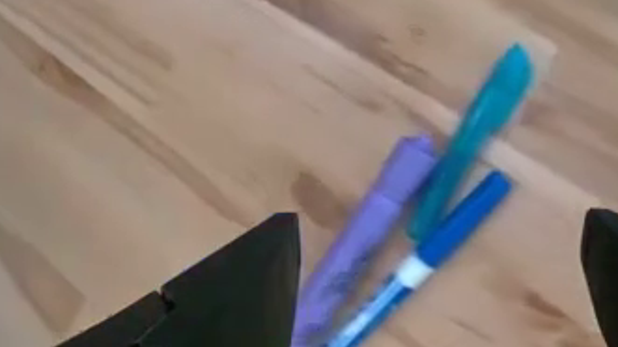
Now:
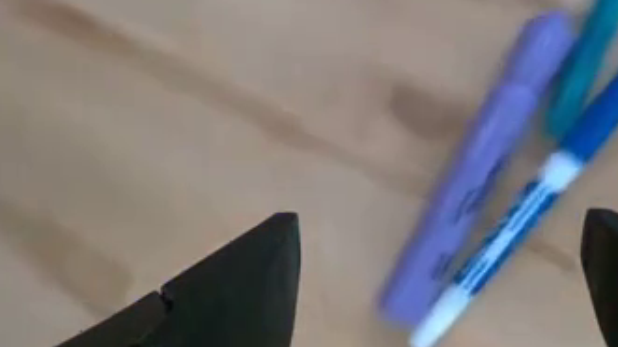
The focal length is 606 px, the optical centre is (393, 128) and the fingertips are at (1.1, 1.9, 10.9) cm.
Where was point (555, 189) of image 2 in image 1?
[407, 285]
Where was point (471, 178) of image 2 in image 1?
[342, 262]
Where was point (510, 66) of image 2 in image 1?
[383, 175]
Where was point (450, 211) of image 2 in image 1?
[322, 288]
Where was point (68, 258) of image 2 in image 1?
[40, 281]
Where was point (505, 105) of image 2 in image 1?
[373, 208]
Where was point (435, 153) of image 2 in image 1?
[323, 235]
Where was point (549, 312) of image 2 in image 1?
out of view
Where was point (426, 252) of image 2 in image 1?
[299, 321]
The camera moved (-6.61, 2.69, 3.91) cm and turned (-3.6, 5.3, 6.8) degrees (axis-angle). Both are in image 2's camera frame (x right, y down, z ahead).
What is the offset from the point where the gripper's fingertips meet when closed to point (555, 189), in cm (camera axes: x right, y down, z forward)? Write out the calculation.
In image 1: (407, 285)
Lens distortion: small
Without the rotation = (407, 285) rotated by (3.6, -5.3, -6.8) degrees = (367, 246)
Shift in x = 367 − 555 = -188 px
Pixels from centre = 367 − 393 = -26 px
Depth = (focal length × move right − pixels from centre × move ahead) / shift = (606 × (-6.61) − (-26) × 3.91) / (-188) = (-4005.66 − (-101.66)) / (-188) = -3904 / (-188) = 20.8 cm
Right of the camera = (x − centre x) × depth / focal length = (555 − 393) × 20.8 / 606 = 5.6 cm
Down from the camera = (y − centre y) × depth / focal length = (189 − 128) × 20.8 / 606 = 2.1 cm
Offset = (right, down, depth) − fingertips = (5.6, 2.1, 20.8) − (1.1, 1.9, 10.9) = (4.5, 0.2, 9.9) cm
Between the fingers? no
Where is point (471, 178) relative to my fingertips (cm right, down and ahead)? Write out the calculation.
In image 1: (342, 262)
Lens distortion: small
Without the rotation = (342, 262) rotated by (3.6, -5.3, -6.8) degrees = (300, 232)
Shift in x = 300 − 471 = -171 px
Pixels from centre = 300 − 393 = -93 px
Depth = (focal length × move right − pixels from centre × move ahead) / shift = (606 × (-6.61) − (-93) × 3.91) / (-171) = (-4005.66 − (-363.63)) / (-171) = -3642.03 / (-171) = 21.3 cm
Right of the camera = (x − centre x) × depth / focal length = (471 − 393) × 21.3 / 606 = 2.7 cm
Down from the camera = (y − centre y) × depth / focal length = (178 − 128) × 21.3 / 606 = 1.8 cm
Offset = (right, down, depth) − fingertips = (2.7, 1.8, 21.3) − (1.1, 1.9, 10.9) = (1.6, -0.1, 10.4) cm
Between the fingers? no
